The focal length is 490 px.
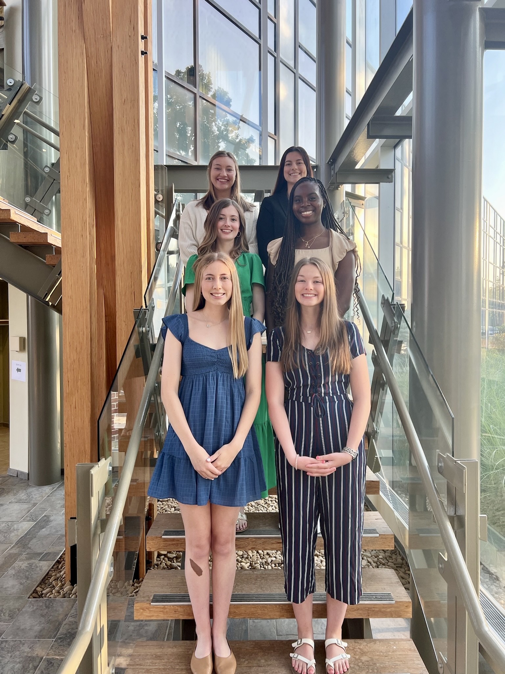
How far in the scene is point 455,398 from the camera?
109 inches

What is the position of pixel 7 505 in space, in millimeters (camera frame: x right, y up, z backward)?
(-3107, -2140, -6176)

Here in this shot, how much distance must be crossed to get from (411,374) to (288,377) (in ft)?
2.12

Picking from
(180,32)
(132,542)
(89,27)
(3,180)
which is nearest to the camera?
(132,542)

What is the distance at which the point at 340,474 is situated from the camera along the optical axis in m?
2.03

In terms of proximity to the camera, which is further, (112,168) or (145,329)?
(112,168)

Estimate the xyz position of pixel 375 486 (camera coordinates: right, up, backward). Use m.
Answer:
(0.78, -0.94, -3.07)

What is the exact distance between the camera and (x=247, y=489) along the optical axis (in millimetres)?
2023

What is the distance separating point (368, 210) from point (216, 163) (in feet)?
16.5

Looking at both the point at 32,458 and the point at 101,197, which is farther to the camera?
the point at 32,458

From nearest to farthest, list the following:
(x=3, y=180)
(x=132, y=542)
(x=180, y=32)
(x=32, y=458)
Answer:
(x=132, y=542) → (x=3, y=180) → (x=32, y=458) → (x=180, y=32)

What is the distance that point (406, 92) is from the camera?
421 cm

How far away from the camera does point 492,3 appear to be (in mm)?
3924

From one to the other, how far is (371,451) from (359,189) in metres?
6.17

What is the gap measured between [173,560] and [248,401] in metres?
2.94

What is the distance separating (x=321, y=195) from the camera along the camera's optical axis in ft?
8.71

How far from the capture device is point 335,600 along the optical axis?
2.07 metres

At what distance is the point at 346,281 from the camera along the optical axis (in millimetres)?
2656

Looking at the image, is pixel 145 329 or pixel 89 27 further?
pixel 89 27

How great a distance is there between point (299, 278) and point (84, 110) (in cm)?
257

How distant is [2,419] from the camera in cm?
1109

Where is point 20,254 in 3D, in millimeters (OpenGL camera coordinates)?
(-2641, 941, -5547)

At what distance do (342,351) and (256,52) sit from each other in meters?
11.2
